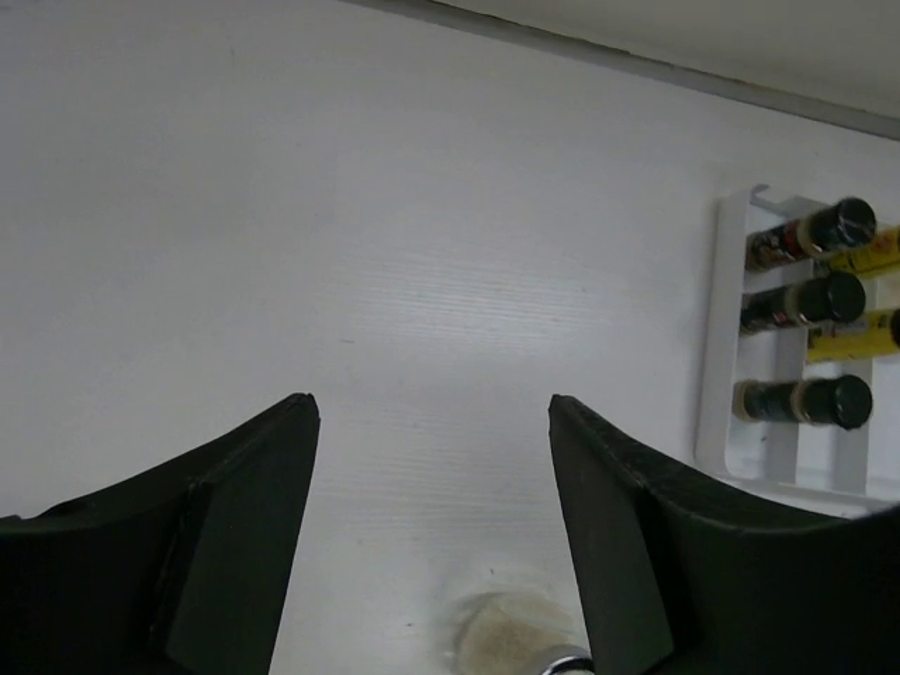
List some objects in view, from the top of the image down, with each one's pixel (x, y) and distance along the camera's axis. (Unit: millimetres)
spice jar: [850, 222], 417 mm
spice jar: [837, 297], 408 mm
yellow bottle: [878, 332], 432 mm
spice jar: [844, 401], 401 mm

